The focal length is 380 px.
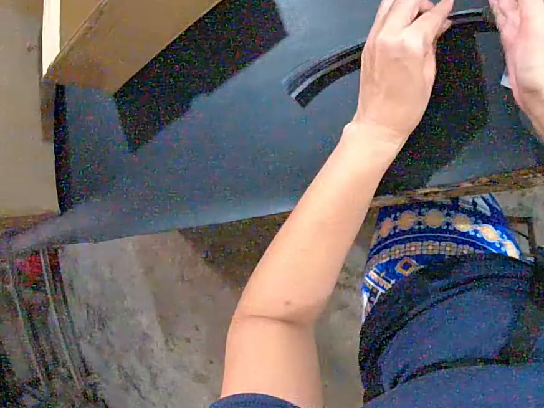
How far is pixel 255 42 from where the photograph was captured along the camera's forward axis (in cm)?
39.6

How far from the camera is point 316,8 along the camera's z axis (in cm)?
36.2

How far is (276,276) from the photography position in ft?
1.073

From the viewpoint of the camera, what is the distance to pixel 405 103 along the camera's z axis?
0.278 m

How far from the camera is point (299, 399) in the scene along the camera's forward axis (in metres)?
0.251

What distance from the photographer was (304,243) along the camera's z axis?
317mm

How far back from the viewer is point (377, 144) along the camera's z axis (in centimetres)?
29.1

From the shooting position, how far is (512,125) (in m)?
0.280

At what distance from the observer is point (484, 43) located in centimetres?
28.1
